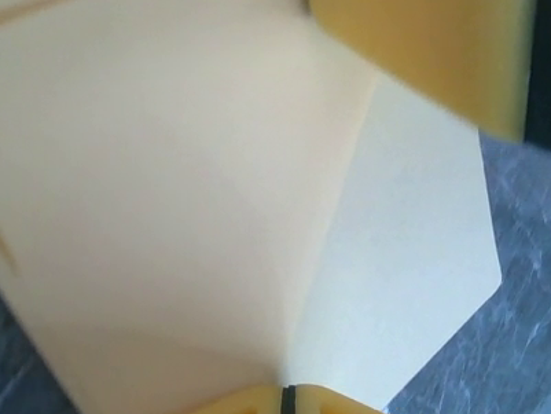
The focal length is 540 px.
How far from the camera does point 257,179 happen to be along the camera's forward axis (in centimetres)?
8.4

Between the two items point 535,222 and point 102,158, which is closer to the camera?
point 102,158

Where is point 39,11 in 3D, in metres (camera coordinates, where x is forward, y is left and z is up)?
(0.061, 0.027, 0.022)

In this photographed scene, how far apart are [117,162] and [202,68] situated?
0.018 meters

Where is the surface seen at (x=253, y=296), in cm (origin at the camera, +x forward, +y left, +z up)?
(8.7, 0.4, -1.4)

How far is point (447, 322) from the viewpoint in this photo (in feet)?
0.405

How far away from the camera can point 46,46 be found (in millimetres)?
62

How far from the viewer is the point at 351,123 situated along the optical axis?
3.69 inches

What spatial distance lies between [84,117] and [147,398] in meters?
0.041

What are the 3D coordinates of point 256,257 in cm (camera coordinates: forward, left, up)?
(8.6, 0.3, -0.8)

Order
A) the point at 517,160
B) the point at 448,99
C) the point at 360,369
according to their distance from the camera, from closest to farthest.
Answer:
the point at 448,99, the point at 360,369, the point at 517,160

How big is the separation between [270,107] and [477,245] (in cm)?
6.9

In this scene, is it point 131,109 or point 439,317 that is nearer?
point 131,109

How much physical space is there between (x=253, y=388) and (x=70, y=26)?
60 millimetres

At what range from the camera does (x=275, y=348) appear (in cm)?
9.2

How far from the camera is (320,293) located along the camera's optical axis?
9.6 cm

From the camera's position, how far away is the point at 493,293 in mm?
134

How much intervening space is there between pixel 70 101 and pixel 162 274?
26mm

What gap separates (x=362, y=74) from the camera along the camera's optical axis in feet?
0.306

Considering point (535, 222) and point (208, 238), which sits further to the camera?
point (535, 222)

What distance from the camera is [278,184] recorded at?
8.6 centimetres

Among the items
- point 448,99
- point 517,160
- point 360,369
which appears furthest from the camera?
point 517,160
